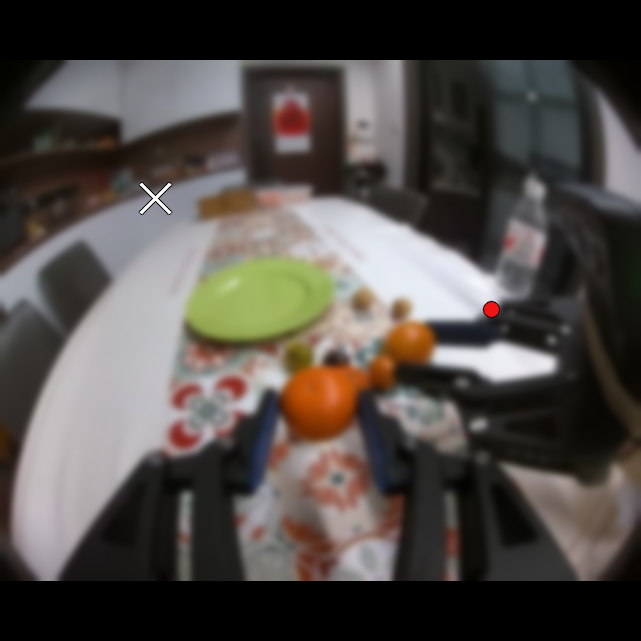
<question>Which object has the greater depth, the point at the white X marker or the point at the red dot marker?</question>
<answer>point at the white X marker</answer>
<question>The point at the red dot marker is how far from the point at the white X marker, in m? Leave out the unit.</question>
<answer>2.196</answer>
